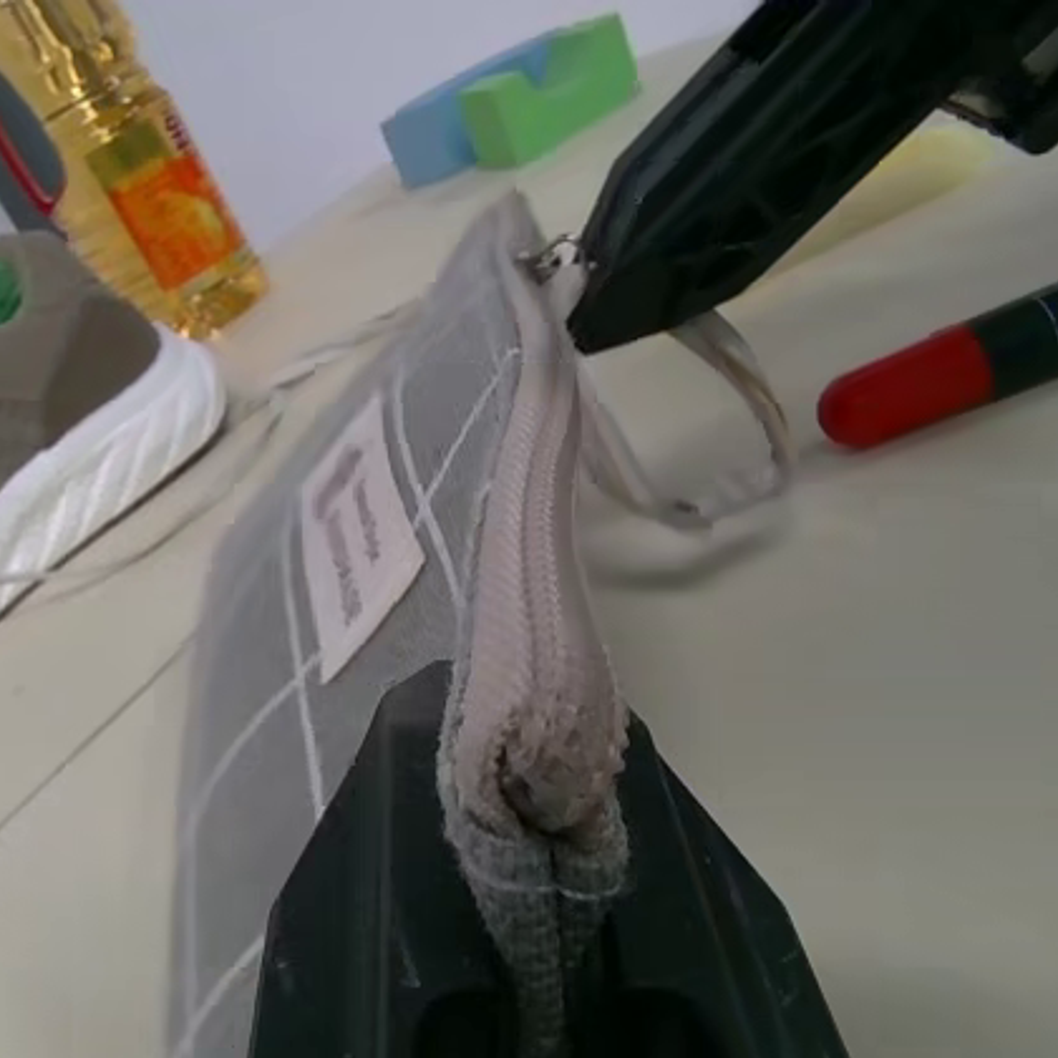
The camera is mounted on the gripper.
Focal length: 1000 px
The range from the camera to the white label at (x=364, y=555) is 6 in.
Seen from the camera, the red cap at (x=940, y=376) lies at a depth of 8 in.
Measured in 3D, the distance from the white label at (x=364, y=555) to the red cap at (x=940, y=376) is 5 in.
